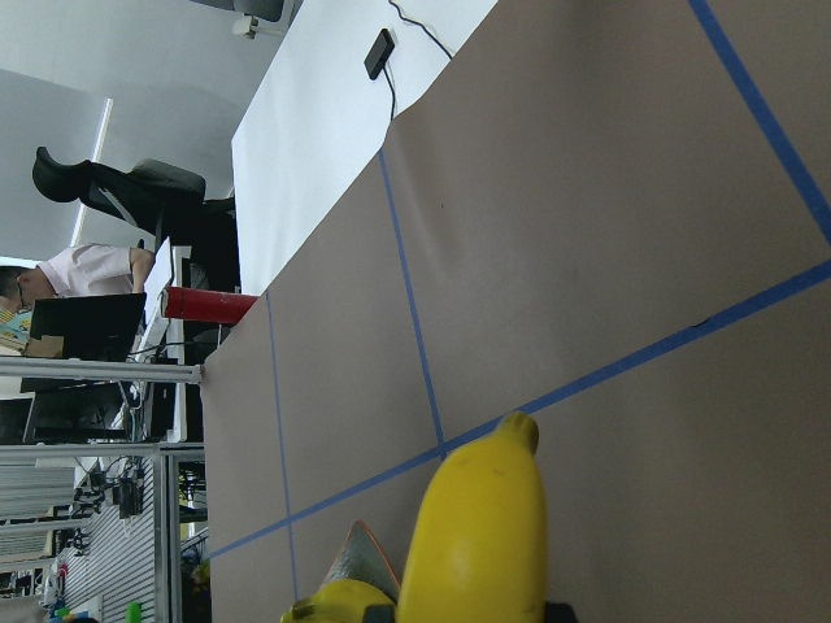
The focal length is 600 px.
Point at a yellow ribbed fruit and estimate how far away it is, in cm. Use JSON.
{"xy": [474, 570], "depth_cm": 14.1}
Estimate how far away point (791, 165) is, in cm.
37.0
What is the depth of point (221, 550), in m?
1.16
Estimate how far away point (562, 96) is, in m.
0.53
